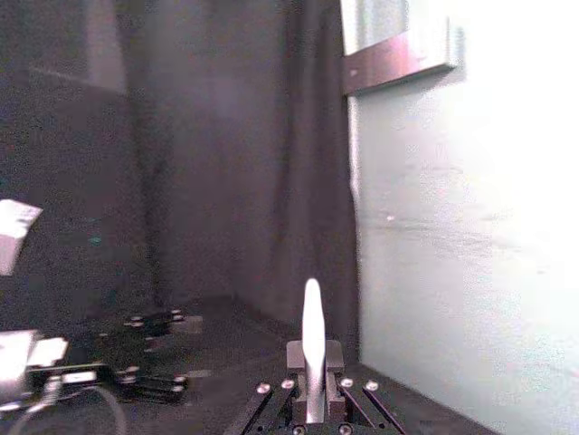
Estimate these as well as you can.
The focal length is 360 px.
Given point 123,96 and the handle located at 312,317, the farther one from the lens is point 123,96.
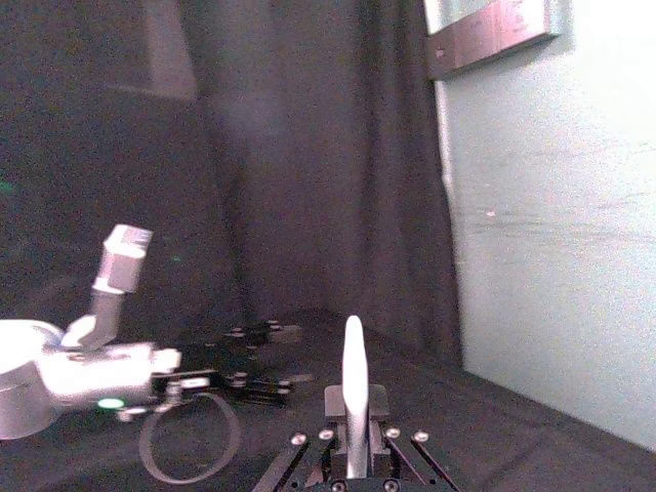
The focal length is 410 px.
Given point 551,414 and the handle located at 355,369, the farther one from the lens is point 551,414.
